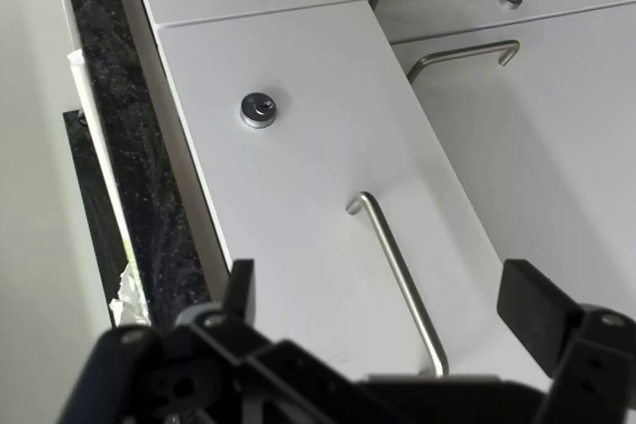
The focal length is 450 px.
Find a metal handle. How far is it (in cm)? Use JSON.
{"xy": [362, 200], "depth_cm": 24.6}
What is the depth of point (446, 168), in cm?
29.1
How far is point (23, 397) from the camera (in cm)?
76.1
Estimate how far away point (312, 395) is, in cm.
8.3
